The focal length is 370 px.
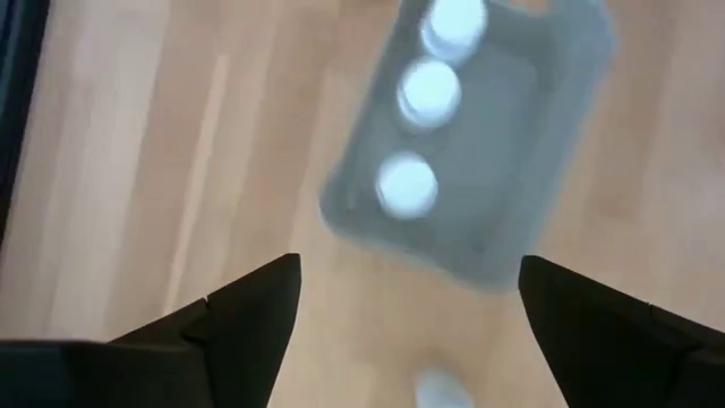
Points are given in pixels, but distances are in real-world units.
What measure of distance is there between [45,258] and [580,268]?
0.458m

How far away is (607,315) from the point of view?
69 millimetres

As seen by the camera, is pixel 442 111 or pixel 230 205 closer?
pixel 442 111

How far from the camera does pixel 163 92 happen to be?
0.312m

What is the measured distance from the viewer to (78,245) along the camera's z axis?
12.28 inches

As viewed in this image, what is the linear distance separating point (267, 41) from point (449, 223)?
219mm

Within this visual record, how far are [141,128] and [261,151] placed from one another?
0.346 feet

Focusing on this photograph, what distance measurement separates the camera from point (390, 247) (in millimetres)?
311

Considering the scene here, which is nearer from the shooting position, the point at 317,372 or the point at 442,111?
the point at 442,111

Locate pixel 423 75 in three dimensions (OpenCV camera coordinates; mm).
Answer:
(38, -87, 241)

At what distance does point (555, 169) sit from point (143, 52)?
0.366 m

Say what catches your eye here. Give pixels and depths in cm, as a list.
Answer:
- basket [497, 215]: 31.0 cm

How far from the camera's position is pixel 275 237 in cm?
31.2

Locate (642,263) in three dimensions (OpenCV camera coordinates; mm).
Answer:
(236, 48, 309)

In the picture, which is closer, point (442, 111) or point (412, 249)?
point (442, 111)

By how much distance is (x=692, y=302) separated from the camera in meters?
0.309

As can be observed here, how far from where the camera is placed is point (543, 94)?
30.9 centimetres

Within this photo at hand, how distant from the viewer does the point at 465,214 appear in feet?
1.016
